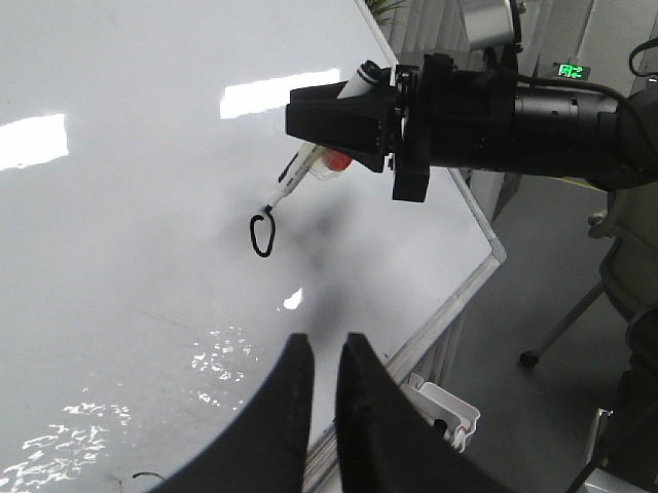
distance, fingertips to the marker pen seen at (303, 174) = 26.7 cm
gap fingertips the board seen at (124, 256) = 22.1 cm
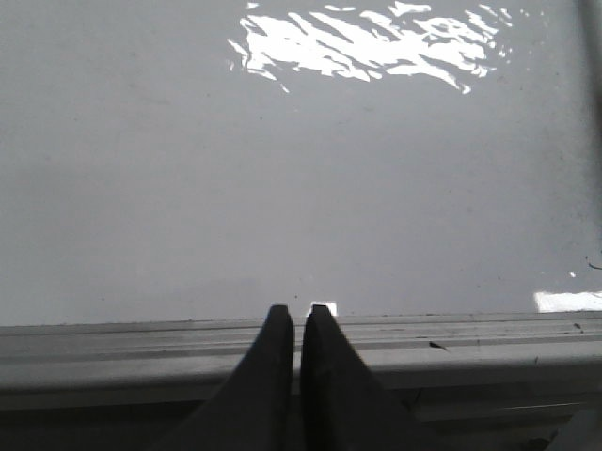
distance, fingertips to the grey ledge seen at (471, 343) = 10.2 cm
